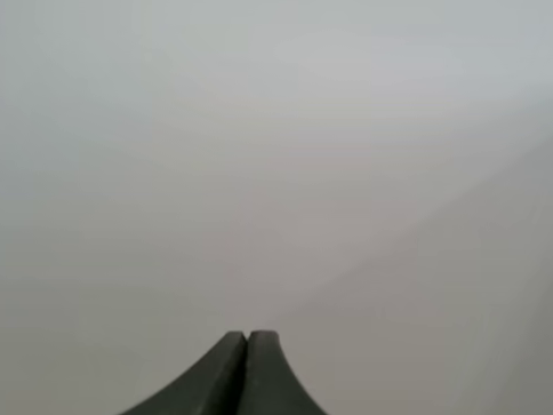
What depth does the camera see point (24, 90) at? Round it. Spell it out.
forty-five centimetres
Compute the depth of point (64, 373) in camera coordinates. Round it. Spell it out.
forty-seven centimetres
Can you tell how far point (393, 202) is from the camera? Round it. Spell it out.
forty-seven centimetres
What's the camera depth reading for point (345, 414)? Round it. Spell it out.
forty-nine centimetres
